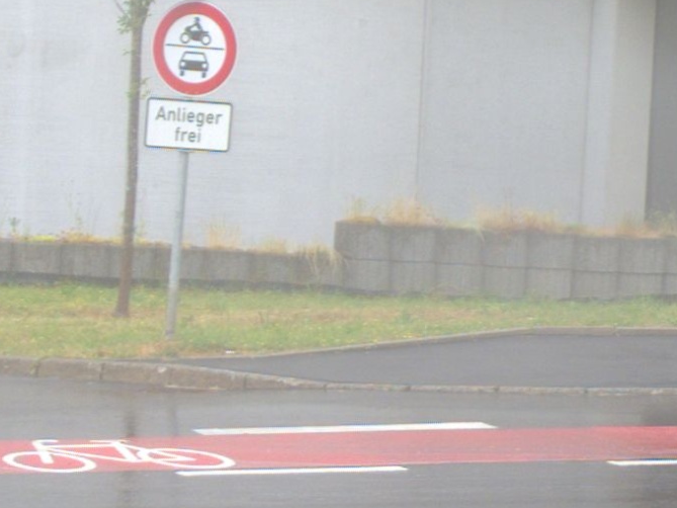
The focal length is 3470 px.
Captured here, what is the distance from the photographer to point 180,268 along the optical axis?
2866 cm

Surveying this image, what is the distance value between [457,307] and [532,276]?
135 inches

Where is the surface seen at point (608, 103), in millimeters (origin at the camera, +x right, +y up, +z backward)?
(2702, 1492, -34828)

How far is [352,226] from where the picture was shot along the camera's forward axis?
113 feet

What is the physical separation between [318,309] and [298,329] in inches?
89.9

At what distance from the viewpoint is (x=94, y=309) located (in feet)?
85.6

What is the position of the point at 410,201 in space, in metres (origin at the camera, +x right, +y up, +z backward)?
(0.71, 0.51, -34.49)

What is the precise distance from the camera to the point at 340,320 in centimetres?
2471

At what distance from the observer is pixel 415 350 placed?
838 inches

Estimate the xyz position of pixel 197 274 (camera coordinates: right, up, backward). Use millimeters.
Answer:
(-1162, -166, -28671)

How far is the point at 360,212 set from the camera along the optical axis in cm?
3444

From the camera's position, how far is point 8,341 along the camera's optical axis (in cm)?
2227

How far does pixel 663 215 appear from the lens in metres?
34.2

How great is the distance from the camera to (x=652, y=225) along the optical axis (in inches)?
1346
